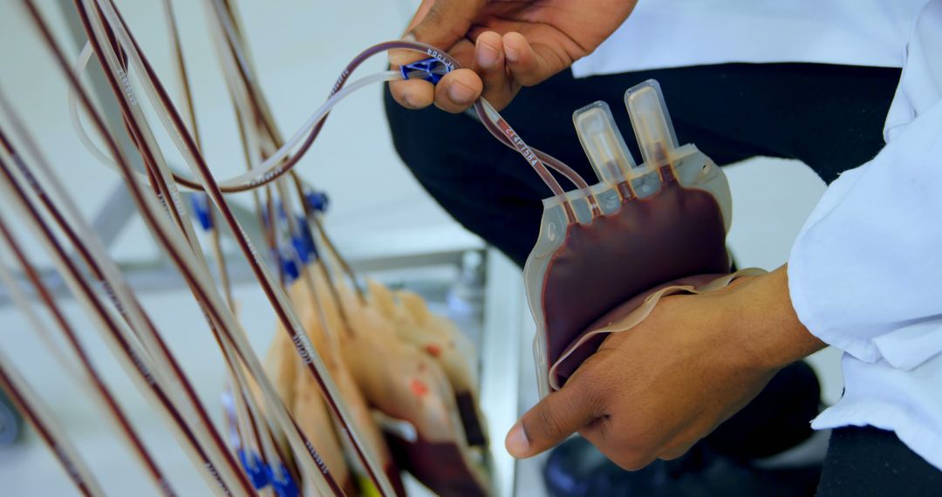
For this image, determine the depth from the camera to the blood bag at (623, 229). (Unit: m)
0.629 m.

